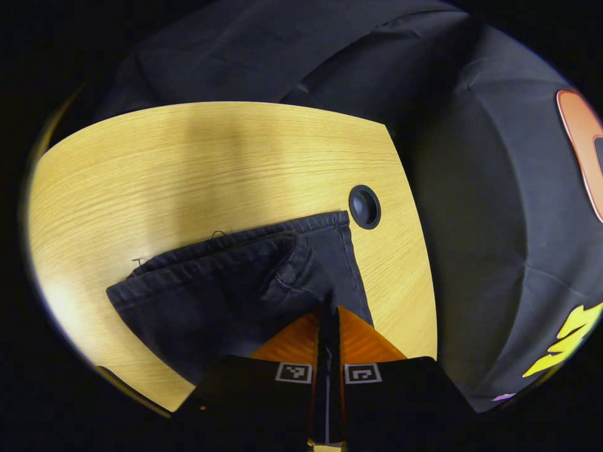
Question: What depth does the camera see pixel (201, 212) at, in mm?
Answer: I'd estimate 124 mm.

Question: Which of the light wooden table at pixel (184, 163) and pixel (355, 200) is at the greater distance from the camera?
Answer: It would be pixel (355, 200).

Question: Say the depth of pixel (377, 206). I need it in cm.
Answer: 21.7 cm or so.

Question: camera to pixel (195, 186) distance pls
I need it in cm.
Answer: Depth: 12.4 cm.

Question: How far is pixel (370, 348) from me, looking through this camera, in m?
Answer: Its depth is about 0.082 m.

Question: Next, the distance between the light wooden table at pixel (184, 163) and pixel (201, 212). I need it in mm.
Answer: Just about 44 mm.

